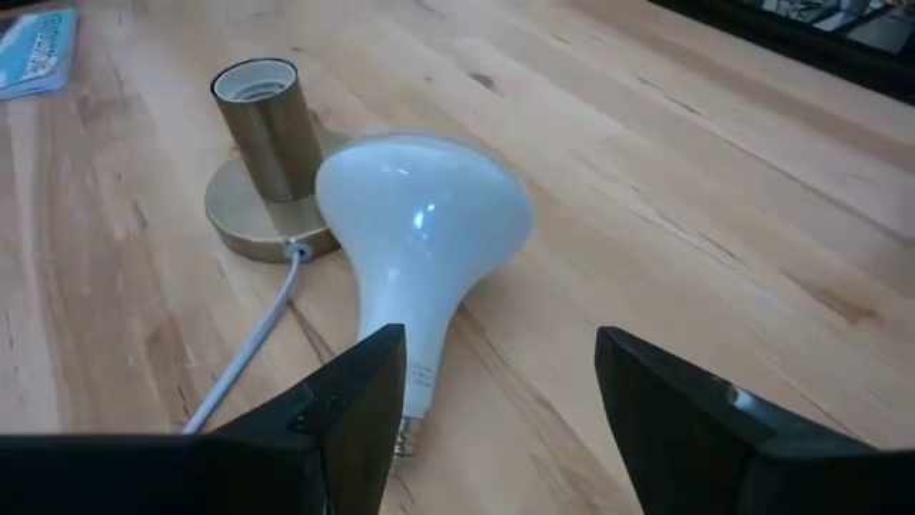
Does reaching the lightbulb at pixel <423, 205> mean moving the hand left or right?
Answer:
Left.
From the camera, how far is the lightbulb at pixel <423, 205> in cm?
Answer:
15 centimetres.
To point my fingers straight at the lightbulb at pixel <423, 205>, up or down in my image?
Answer:
Up.
